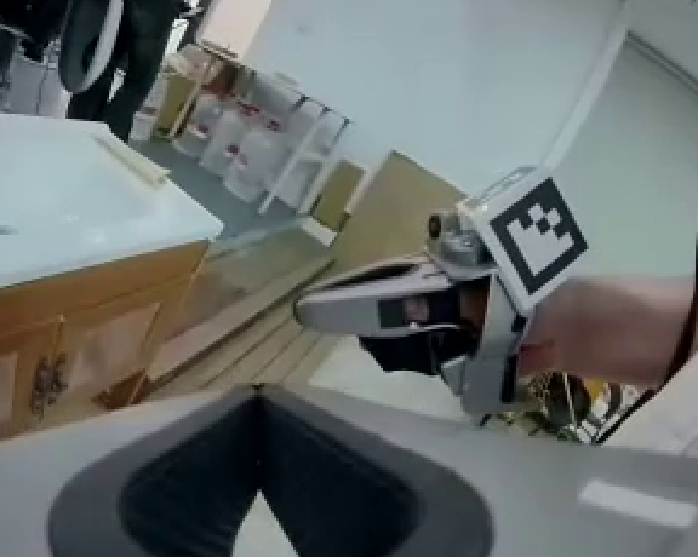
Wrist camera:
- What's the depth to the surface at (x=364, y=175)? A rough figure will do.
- 250 centimeters
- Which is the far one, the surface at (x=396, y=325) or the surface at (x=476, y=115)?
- the surface at (x=476, y=115)
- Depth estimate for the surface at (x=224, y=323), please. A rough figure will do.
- 131 centimeters
